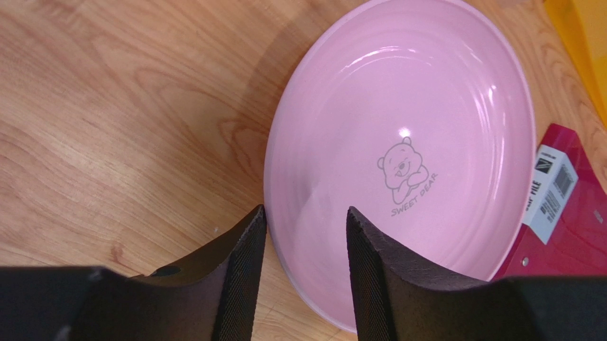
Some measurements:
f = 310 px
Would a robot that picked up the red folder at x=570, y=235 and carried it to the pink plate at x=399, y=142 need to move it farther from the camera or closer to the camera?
closer
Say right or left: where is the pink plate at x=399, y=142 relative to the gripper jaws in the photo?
right
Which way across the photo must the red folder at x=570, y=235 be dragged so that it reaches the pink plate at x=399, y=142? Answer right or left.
left
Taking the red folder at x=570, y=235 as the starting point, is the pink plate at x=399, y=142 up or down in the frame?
up
